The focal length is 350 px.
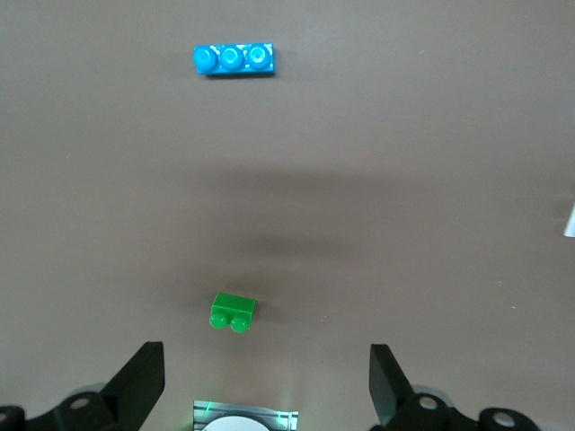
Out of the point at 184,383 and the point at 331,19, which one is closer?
the point at 331,19

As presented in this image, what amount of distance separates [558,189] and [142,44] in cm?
60.1

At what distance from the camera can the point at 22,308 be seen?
59.2cm

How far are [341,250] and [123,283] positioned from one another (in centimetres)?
35.8

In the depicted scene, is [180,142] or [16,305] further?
[16,305]

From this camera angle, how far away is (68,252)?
55.2 cm

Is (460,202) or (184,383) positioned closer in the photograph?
(460,202)

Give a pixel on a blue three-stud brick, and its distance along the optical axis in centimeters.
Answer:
[234, 59], 40.7 centimeters

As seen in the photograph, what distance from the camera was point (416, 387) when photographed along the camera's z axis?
0.613 metres

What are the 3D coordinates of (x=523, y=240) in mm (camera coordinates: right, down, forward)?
(347, 31, 514)

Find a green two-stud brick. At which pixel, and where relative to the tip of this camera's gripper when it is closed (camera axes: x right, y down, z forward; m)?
[234,312], offset (-0.075, 0.078, 0.362)

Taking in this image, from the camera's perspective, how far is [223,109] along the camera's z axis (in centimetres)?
46.9

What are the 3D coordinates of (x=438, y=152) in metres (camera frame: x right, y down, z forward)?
(0.204, -0.093, 0.477)

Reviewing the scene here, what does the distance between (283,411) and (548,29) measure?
0.712 metres

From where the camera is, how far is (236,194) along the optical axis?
0.508 m

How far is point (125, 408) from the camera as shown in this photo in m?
0.116

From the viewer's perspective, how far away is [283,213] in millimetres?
515

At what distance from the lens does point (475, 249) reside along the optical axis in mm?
522

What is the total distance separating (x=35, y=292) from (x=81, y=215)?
17.6cm
